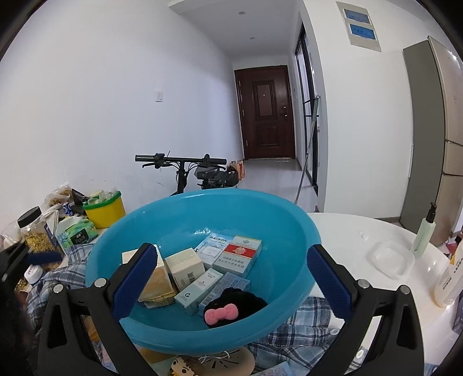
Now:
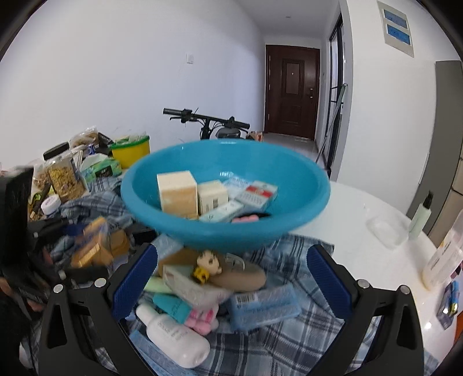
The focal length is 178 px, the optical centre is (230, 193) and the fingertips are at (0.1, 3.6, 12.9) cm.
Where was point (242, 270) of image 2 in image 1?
[223, 369]
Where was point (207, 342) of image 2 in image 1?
out of view
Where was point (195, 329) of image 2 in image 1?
out of view
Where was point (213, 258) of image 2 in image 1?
[186, 368]
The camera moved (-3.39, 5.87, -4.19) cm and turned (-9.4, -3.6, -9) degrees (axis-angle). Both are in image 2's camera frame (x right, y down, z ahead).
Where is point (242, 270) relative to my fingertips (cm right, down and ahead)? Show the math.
In image 1: (223, 369)
Lens distortion: too large to triangulate
Depth ~ 18.2 cm
Right of the camera ~ 1.3 cm
Down from the camera ~ 8.5 cm
From the fingertips = (right, down, depth) - fingertips = (1.3, 8.5, 18.2) - (0.1, 3.6, 12.9) = (1.2, 4.9, 5.3) cm
Between the fingers? no
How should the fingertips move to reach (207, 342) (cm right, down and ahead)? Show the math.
In image 1: out of view, so can't triangulate
Depth ~ 11.8 cm
Right of the camera ~ -2.1 cm
Down from the camera ~ 13.6 cm
From the fingertips = (right, down, depth) - fingertips = (-2.1, 13.6, 11.8) - (0.1, 3.6, 12.9) = (-2.2, 10.0, -1.1) cm
Between the fingers? no
